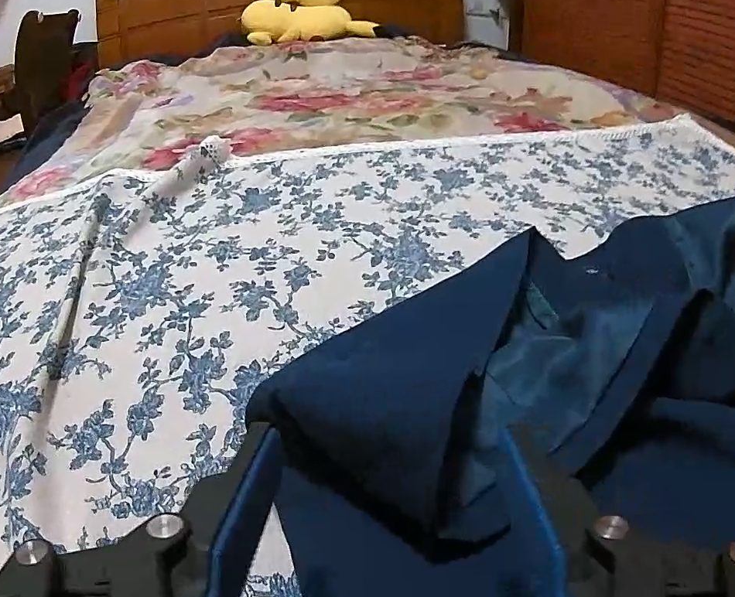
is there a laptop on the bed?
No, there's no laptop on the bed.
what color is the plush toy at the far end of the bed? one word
Yellow
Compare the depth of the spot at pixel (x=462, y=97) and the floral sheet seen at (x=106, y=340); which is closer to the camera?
the floral sheet seen at (x=106, y=340)
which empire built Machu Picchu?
The Inca Empire
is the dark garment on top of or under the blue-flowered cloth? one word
On
